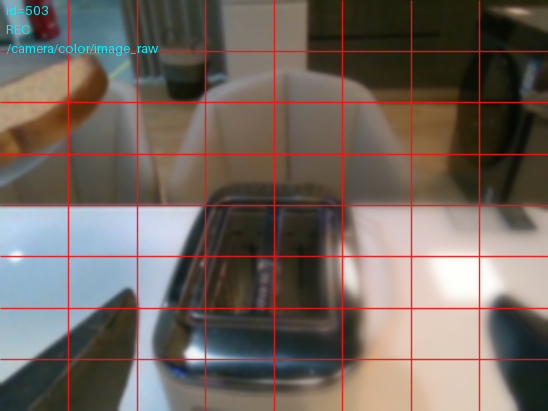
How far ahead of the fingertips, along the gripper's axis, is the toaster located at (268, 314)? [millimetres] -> 153 millimeters
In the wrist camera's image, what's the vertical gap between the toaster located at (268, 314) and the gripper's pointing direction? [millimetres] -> down by 149 millimeters
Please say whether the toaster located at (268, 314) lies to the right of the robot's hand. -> no
